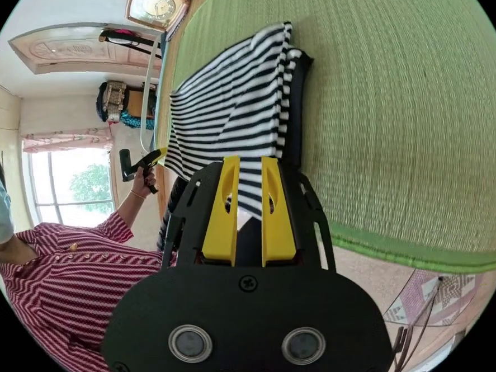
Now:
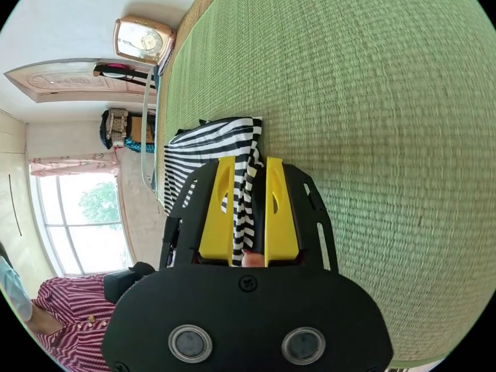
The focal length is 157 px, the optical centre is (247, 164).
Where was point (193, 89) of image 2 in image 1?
[215, 35]
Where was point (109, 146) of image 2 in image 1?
[104, 119]
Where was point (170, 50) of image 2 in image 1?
[182, 17]
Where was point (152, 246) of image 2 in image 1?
[143, 226]
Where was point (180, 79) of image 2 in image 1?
[196, 33]
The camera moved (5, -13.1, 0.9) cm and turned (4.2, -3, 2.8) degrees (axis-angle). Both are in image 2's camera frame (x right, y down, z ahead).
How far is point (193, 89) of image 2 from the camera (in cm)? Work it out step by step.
In image 1: (215, 35)
Lens distortion: too large to triangulate
Estimated depth ~ 35.7 cm
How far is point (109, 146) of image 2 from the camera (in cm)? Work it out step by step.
In image 1: (104, 119)
Lens distortion: too large to triangulate
Estimated depth ~ 147.5 cm
